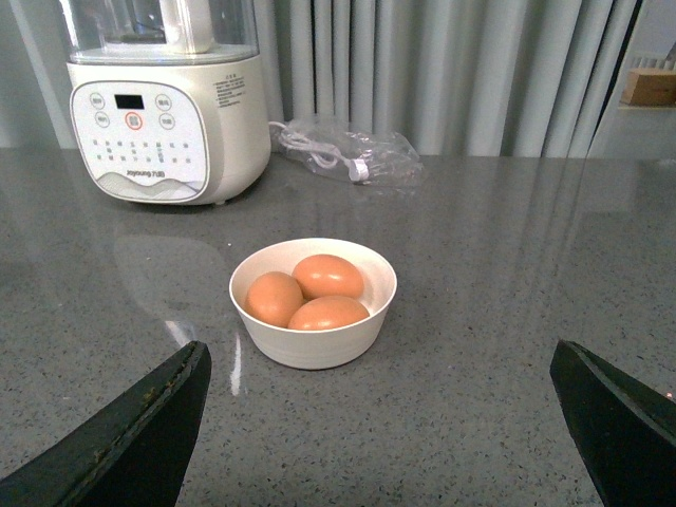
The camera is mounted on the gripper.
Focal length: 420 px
Input: Seen from the camera, which is farther off, the round white bowl located at 314,331 or the spot at 359,53?
Output: the spot at 359,53
Input: what is the distance from camera to the spot at 388,68 minus the distance to the spot at 567,411
Measure in cm.
Output: 55.2 centimeters
Input: What's the distance from my viewpoint to the spot at 92,435? Measure in cm.
Output: 6.7 centimeters
Input: Out of the spot at 491,278 and the spot at 332,361, which is closer in?
Output: the spot at 332,361
Input: What is the depth value of the spot at 558,458? Measure in cm.
Output: 23.2 centimeters
Input: I'd like to know the distance between the spot at 567,411 and the round white bowl located at 314,331. Measure in cm.
Output: 17.4 centimeters
